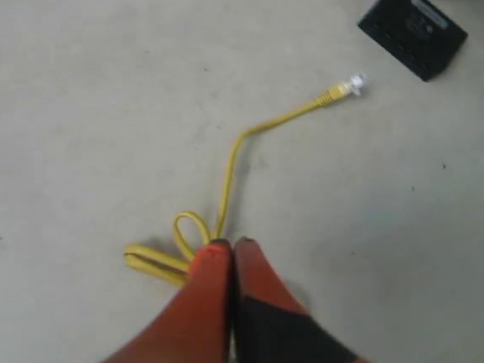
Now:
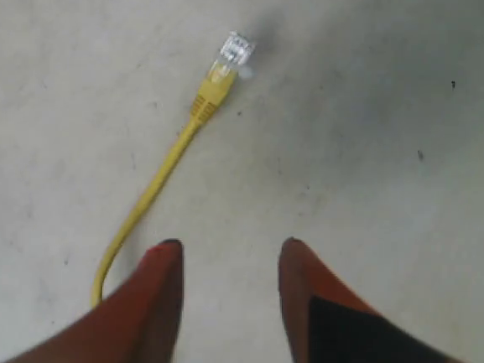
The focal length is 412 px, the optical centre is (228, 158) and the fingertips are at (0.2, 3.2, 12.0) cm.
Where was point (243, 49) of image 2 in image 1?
[361, 80]
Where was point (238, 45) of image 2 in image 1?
[359, 78]
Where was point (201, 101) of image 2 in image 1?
[327, 93]
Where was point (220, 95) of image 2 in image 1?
[338, 96]
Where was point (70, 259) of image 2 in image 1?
[221, 127]
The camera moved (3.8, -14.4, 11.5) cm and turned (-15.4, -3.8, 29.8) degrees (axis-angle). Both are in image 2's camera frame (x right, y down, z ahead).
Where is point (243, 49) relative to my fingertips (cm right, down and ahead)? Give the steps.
In image 1: (361, 80)
Lens distortion: small
With the camera's turn undone = (361, 80) rotated by (15.4, 3.8, -29.8) degrees = (313, -117)
Disparity in y = -117 - 49 = -166 px
Pixels from centre = -117 - 158 = -275 px
Depth = (focal length × move down - pixels from centre × move ahead) / disparity = (412 × (-14.4) - (-275) × 11.5) / (-166) = (-5932.8 - (-3162.5)) / (-166) = -2770.3 / (-166) = 16.7 cm
Right of the camera = (x - centre x) × depth / focal length = (243 - 228) × 16.7 / 412 = 0.6 cm
Down from the camera = (y - centre y) × depth / focal length = (49 - 158) × 16.7 / 412 = -4.4 cm
Offset = (right, down, depth) - fingertips = (0.6, -4.4, 16.7) - (0.2, 3.2, 12.0) = (0.4, -7.6, 4.7) cm
Would closing now pinch that exact spot? no
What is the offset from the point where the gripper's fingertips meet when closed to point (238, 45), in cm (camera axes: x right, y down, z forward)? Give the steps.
In image 1: (359, 78)
Lens distortion: small
With the camera's turn undone = (359, 78) rotated by (15.4, 3.8, -29.8) degrees = (310, -117)
Disparity in y = -117 - 45 = -162 px
Pixels from centre = -117 - 158 = -275 px
Depth = (focal length × move down - pixels from centre × move ahead) / disparity = (412 × (-14.4) - (-275) × 11.5) / (-162) = (-5932.8 - (-3162.5)) / (-162) = -2770.3 / (-162) = 17.1 cm
Right of the camera = (x - centre x) × depth / focal length = (238 - 228) × 17.1 / 412 = 0.4 cm
Down from the camera = (y - centre y) × depth / focal length = (45 - 158) × 17.1 / 412 = -4.7 cm
Offset = (right, down, depth) - fingertips = (0.4, -4.7, 17.1) - (0.2, 3.2, 12.0) = (0.2, -7.9, 5.1) cm
Would closing now pinch that exact spot? no
